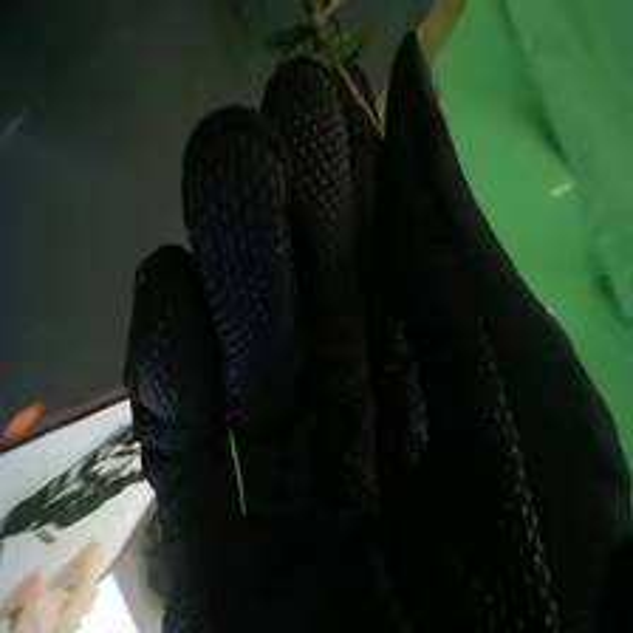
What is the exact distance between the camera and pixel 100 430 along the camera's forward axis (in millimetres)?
243

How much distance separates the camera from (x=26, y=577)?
10.41 inches

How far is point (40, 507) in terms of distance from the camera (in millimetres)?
234

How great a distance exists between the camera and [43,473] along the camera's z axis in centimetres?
21.6

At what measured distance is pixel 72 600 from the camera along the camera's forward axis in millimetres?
345

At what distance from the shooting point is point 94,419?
0.757 ft

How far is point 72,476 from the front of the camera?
24.6 centimetres

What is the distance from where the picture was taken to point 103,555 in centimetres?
38.2
